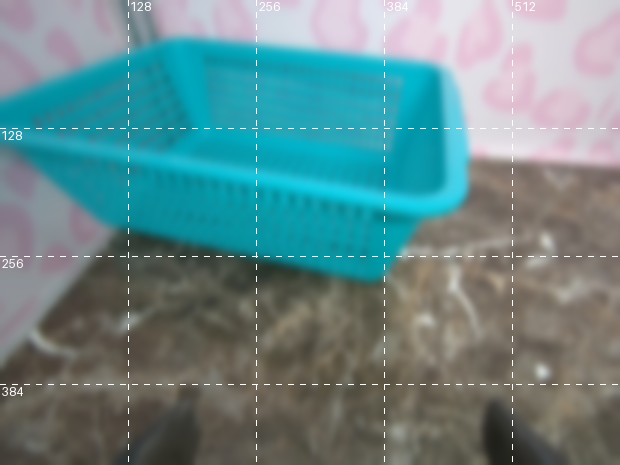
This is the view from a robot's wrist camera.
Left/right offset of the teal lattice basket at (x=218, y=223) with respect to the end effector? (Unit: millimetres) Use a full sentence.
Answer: The left/right displacement of the teal lattice basket at (x=218, y=223) relative to the tool tip is 89 mm left.
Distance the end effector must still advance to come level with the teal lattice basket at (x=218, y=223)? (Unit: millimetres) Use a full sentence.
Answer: Along where the gripper points, the separation between its tips and the teal lattice basket at (x=218, y=223) is 152 mm.
